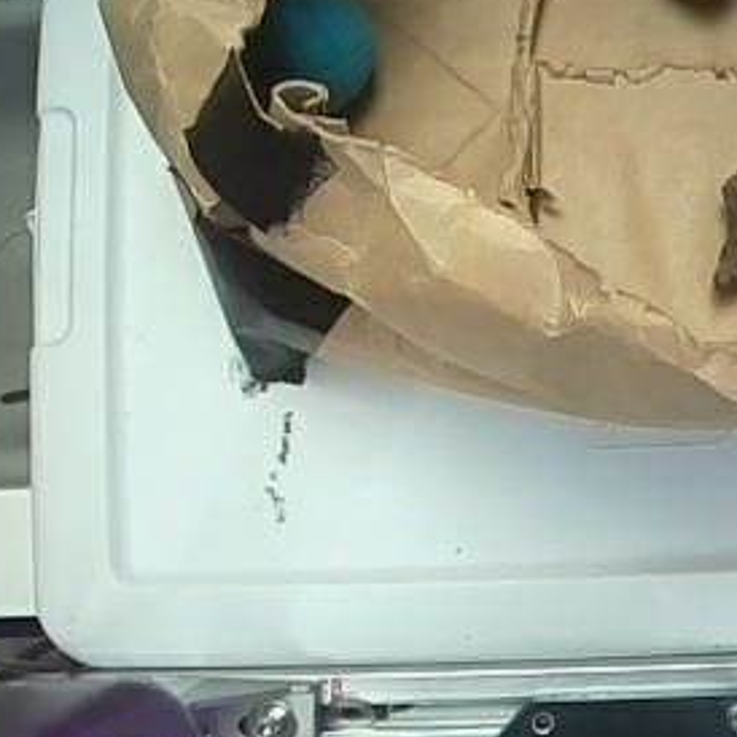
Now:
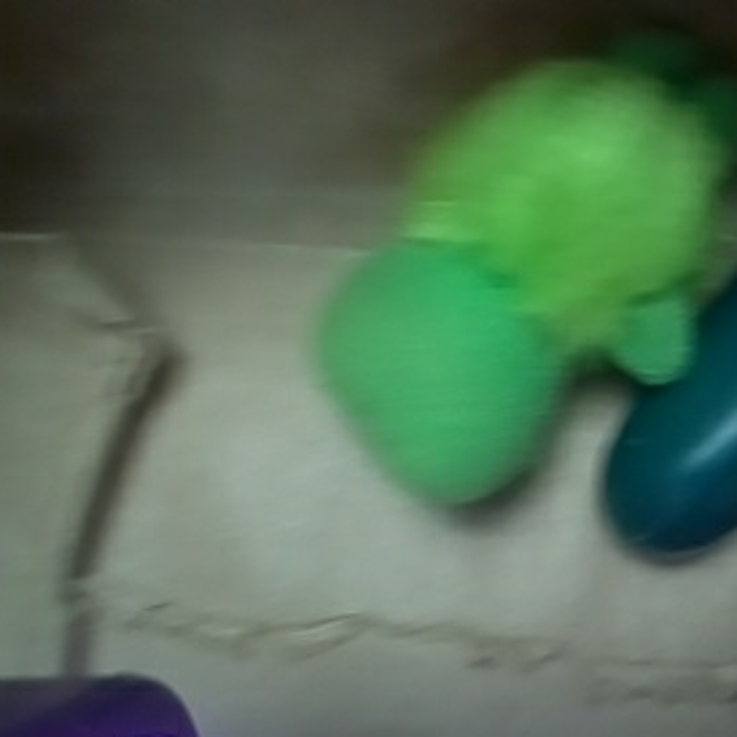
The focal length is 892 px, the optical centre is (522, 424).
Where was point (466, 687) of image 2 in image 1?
[715, 89]
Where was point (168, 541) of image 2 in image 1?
[568, 40]
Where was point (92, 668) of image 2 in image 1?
[541, 97]
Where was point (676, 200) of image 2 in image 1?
out of view
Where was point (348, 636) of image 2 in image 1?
[658, 72]
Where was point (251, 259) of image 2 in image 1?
out of view
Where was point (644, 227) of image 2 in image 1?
out of view
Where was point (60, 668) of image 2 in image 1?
[527, 98]
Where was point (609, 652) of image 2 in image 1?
out of view
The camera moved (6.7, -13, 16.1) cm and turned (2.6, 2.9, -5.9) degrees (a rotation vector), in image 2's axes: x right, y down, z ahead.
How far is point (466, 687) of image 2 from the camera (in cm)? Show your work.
Same point in image 1: (715, 89)
Lens distortion: small
Without the rotation = (715, 89) rotated by (-2.6, -2.9, 5.9) degrees = (696, 156)
Parallax in y = 156 − 687 = -531 px
Pixels from centre = 156 − 424 = -268 px
Depth = (focal length × move down − pixels from centre × move ahead) ÷ parallax = (892 × (-13) − (-268) × 16.1) ÷ (-531) = (-11596 − (-4314.8)) ÷ (-531) = -7281.2 ÷ (-531) = 13.7 cm
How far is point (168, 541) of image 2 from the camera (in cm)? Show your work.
Same point in image 1: (568, 40)
Lens distortion: small
Without the rotation = (568, 40) rotated by (-2.6, -2.9, 5.9) degrees = (559, 92)
Parallax in y = 92 − 541 = -449 px
Pixels from centre = 92 − 424 = -332 px
Depth = (focal length × move down − pixels from centre × move ahead) ÷ parallax = (892 × (-13) − (-332) × 16.1) ÷ (-449) = (-11596 − (-5345.2)) ÷ (-449) = -6250.8 ÷ (-449) = 13.9 cm
